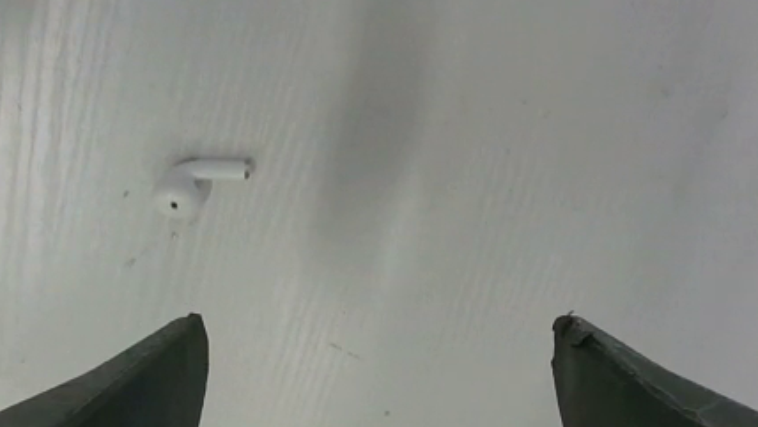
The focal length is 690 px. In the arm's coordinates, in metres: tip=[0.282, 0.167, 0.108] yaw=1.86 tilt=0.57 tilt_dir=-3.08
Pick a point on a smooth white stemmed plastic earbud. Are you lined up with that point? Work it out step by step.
Smooth white stemmed plastic earbud: at (185, 186)
Spot straight below the gripper: (341, 207)
Offset right in the picture ≈ -0.051 m
Offset up in the picture ≈ 0.010 m
Picture right, in the arm's axes = (cos(yaw), sin(yaw)) = (cos(1.86), sin(1.86)) = (-0.285, 0.958)
Picture up, in the arm's axes = (-sin(yaw), cos(yaw)) = (-0.958, -0.285)
Move = offset right × picture right + offset up × picture up = -0.051 × (-0.285, 0.958) + 0.010 × (-0.958, -0.285) = (0.005, -0.052) m
Target = tip + move = (0.282, 0.167) + (0.005, -0.052) = (0.287, 0.115) m
Distance to move = √(0.005² + (-0.052)²) = 0.052 m
Lined up (within 0.02 m)? 0.052 ≥ 0.02, so no
